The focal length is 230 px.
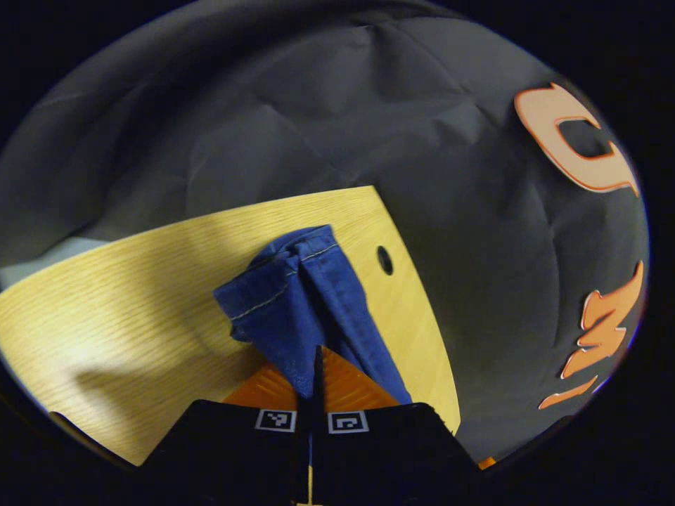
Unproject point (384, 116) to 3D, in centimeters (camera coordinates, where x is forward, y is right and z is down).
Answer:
(40.7, 11.5, -34.2)

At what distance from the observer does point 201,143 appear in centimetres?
42.0

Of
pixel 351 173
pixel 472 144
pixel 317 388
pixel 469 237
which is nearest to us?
pixel 317 388

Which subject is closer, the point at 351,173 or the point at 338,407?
the point at 338,407

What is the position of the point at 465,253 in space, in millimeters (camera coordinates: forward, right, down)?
(438, 283, -1)

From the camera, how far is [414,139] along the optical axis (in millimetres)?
412

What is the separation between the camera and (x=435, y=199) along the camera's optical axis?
0.443 m

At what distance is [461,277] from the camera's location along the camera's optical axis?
1.515ft

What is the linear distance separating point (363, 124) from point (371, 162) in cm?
10.8

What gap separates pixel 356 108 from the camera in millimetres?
407

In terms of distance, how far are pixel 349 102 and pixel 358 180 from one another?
0.730 ft

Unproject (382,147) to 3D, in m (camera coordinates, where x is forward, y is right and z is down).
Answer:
(0.455, 0.108, -0.272)

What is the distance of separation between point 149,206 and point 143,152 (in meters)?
0.275

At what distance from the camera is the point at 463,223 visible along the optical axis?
1.379 feet

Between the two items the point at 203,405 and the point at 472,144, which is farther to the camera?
the point at 472,144

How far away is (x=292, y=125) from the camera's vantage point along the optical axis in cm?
44.1

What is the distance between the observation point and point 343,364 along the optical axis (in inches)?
4.55

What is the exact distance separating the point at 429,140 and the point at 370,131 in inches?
5.32

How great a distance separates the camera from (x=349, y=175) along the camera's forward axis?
53.1 centimetres

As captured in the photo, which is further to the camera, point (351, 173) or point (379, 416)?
point (351, 173)

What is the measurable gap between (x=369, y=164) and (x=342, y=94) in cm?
20.4

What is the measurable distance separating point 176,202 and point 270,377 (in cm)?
69.6

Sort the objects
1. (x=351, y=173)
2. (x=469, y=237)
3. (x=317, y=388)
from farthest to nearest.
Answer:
(x=351, y=173) > (x=469, y=237) > (x=317, y=388)
